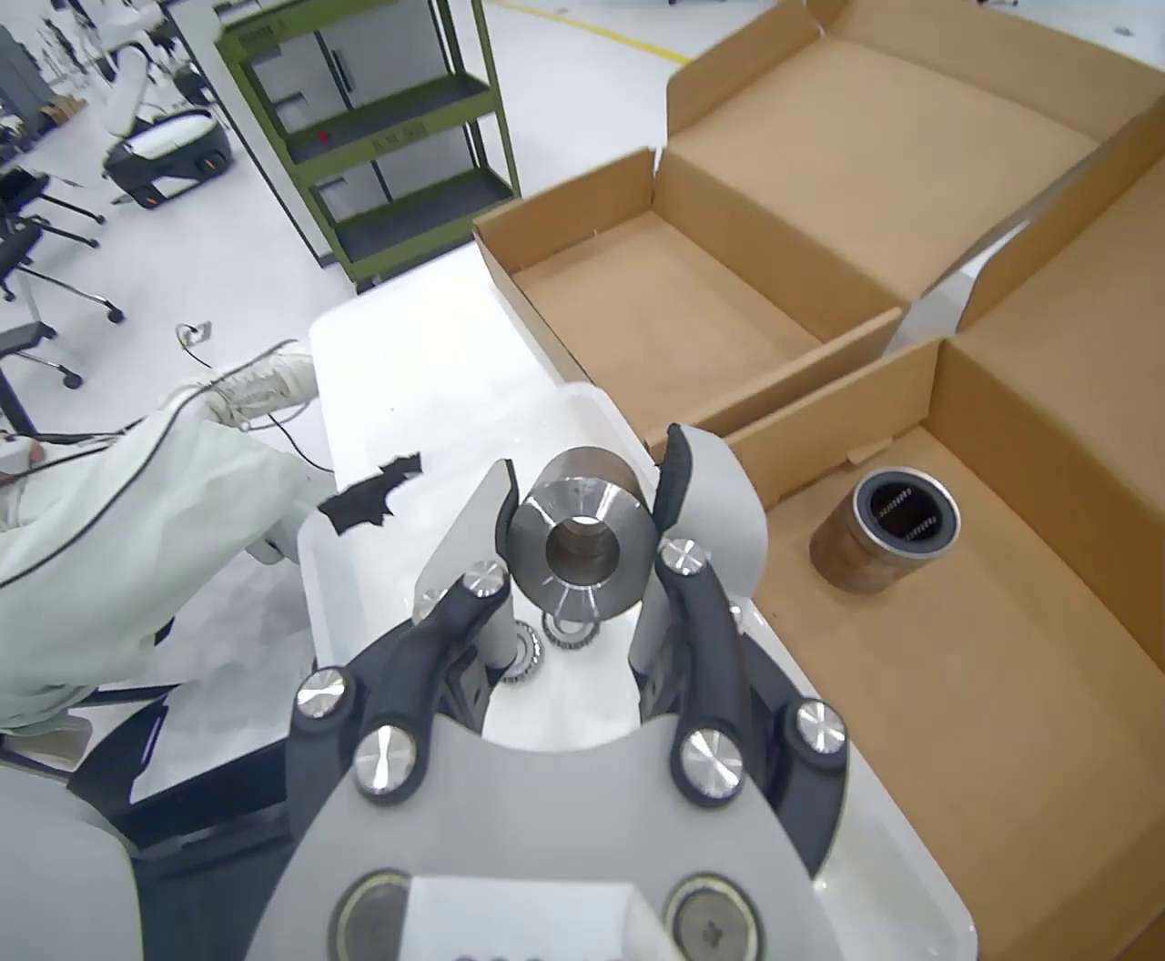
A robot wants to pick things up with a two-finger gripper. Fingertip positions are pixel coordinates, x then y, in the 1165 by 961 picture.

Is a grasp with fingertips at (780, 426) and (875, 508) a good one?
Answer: No

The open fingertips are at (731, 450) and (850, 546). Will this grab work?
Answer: No

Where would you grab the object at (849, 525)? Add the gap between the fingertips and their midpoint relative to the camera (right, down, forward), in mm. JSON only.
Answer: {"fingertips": [[828, 487], [937, 584]], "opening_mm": 74, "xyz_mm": [176, 42, 236]}

